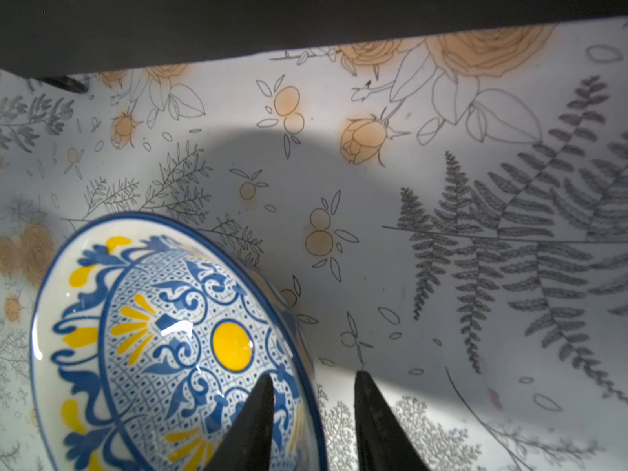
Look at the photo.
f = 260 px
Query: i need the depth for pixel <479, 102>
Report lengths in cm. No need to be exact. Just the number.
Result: 10
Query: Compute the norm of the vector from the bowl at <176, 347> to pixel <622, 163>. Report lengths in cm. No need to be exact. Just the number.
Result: 18
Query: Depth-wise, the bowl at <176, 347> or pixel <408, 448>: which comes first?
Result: pixel <408, 448>
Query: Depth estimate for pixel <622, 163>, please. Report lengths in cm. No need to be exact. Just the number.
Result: 9
